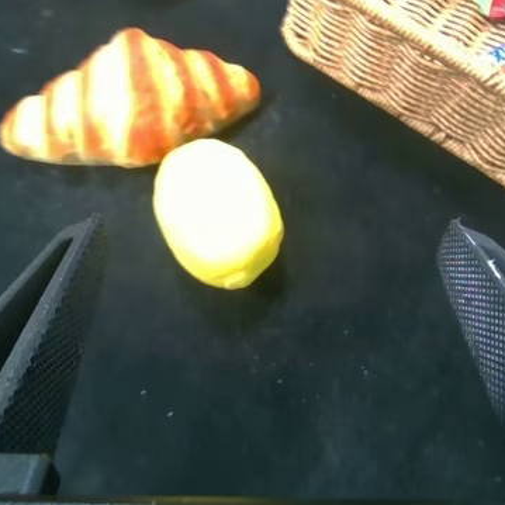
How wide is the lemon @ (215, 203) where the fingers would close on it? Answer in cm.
around 5.8 cm
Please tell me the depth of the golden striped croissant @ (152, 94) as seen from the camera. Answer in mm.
around 250 mm
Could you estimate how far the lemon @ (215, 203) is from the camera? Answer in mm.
around 223 mm
